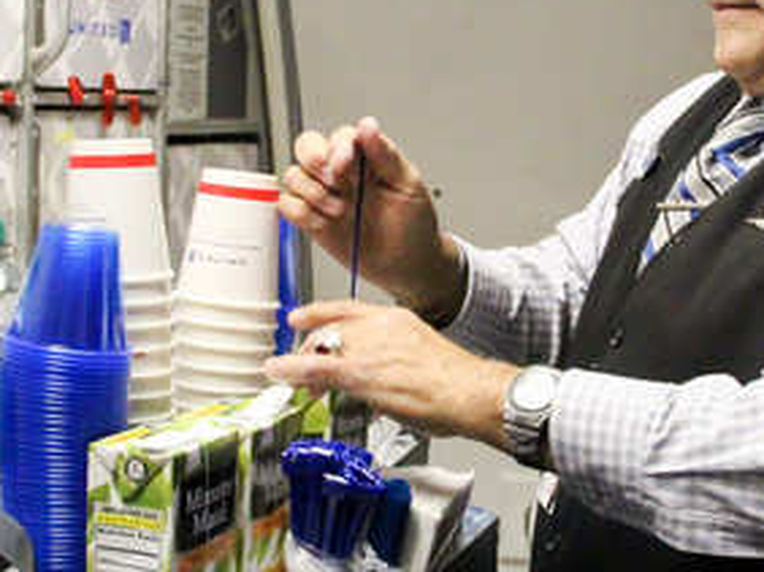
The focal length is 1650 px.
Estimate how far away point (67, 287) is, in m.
1.429
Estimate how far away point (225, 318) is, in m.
1.679
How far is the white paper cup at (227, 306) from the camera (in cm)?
167.7
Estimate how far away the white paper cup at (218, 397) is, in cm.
168.4
